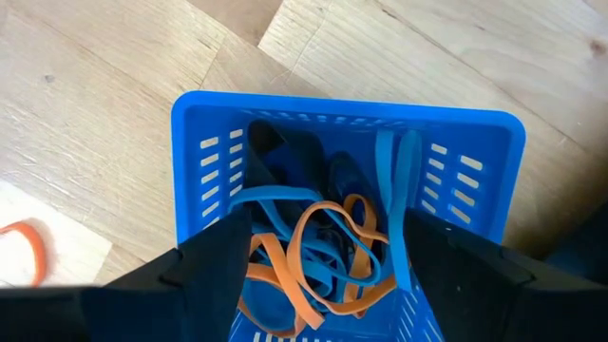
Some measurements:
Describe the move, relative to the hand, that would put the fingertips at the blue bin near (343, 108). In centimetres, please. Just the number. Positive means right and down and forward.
(0.2, -3.9, 0.3)
